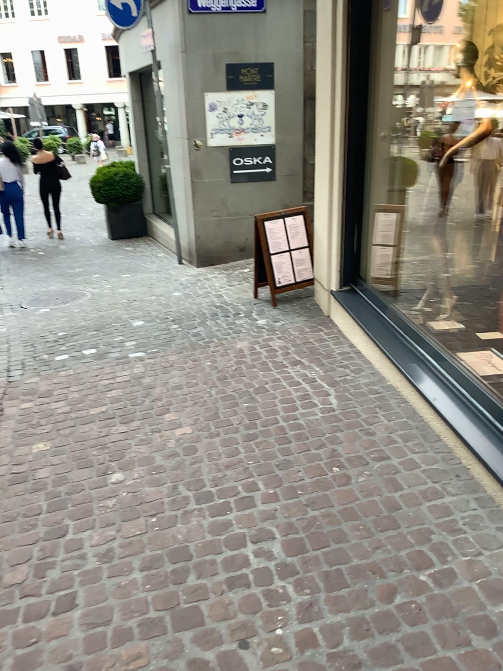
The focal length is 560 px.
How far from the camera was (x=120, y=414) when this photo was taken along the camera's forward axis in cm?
342

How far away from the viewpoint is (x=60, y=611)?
1.96 meters

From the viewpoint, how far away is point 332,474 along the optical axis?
2615 mm

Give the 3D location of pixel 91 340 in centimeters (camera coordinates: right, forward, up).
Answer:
(-134, 472, -11)

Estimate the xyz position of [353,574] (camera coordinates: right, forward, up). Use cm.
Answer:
(37, 201, -89)

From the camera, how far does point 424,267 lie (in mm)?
4484

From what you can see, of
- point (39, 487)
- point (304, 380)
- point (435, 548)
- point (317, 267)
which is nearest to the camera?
point (435, 548)

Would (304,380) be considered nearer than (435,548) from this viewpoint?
No

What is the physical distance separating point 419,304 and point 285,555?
231cm

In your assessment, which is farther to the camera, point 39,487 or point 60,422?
point 60,422

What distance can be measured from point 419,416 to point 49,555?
196 centimetres

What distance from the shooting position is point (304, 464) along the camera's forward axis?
2.72 meters

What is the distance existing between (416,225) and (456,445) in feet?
7.26

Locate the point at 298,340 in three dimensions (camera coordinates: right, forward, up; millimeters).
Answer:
(379, 4379, -99)

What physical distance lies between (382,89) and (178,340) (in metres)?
2.49

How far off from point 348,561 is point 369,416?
1.14m

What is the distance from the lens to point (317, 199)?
4.61 metres

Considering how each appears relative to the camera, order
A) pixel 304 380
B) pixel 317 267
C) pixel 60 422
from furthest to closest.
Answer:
pixel 317 267 > pixel 304 380 > pixel 60 422

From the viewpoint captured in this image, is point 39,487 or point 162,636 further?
point 39,487

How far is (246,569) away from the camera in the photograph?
209cm

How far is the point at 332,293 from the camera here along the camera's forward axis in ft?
15.4

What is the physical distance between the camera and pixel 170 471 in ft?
9.03

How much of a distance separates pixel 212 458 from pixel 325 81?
293 cm
